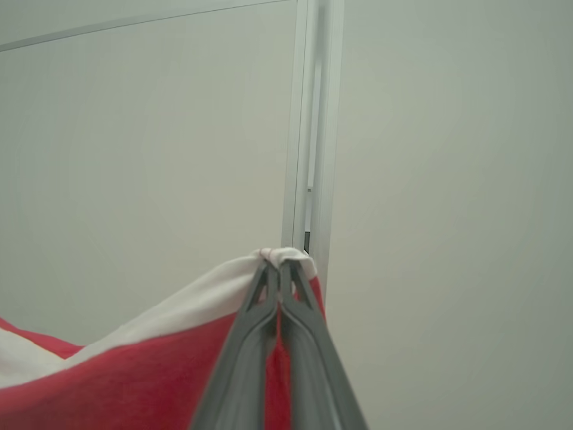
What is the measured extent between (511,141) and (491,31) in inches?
6.90

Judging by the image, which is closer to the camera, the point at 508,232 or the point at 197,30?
the point at 508,232

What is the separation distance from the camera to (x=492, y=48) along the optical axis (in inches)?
17.83

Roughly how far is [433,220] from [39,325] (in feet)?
2.615

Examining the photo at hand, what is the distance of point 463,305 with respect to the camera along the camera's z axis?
15.85 inches

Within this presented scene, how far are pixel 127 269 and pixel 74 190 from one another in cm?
22.5

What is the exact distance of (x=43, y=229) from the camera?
2.046ft

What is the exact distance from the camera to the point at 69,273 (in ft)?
1.932

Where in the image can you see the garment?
(102, 382)

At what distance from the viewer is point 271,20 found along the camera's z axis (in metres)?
0.560

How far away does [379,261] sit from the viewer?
446 mm

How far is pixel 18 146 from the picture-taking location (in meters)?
0.660

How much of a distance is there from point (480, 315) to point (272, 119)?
1.439 feet

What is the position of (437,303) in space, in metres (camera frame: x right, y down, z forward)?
(0.212, 0.125, 0.413)

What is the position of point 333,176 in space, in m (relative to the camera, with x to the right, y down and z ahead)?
(0.074, -0.061, 0.482)

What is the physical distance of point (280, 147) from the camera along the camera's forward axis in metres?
0.515

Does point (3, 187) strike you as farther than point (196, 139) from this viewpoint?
Yes
